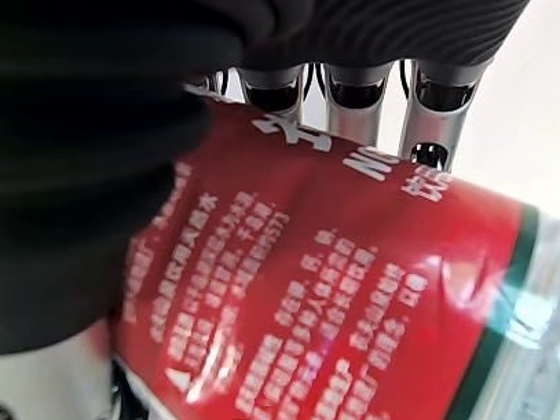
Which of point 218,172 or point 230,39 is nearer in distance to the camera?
point 230,39

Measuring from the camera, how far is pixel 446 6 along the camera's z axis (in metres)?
0.06

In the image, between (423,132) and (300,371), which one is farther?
(423,132)

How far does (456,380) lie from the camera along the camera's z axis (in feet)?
0.21

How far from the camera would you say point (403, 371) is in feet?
0.22

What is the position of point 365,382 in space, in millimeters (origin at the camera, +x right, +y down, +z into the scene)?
(14, 29, 68)

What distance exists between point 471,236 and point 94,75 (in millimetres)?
64

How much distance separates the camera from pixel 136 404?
0.10 metres

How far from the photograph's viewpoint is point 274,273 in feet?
0.25

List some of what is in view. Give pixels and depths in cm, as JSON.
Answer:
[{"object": "glossy red label", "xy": [306, 331], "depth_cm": 7.2}]

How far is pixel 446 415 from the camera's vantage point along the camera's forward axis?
63mm

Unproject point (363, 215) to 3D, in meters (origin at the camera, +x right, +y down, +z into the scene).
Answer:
(0.016, 0.001, 0.079)

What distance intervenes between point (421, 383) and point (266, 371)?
26 millimetres

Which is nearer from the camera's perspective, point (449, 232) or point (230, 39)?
point (230, 39)

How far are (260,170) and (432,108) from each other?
0.06 metres

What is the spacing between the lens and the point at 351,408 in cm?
6.7

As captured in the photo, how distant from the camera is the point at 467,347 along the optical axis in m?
0.07

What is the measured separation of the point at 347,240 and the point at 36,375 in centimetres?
6.0
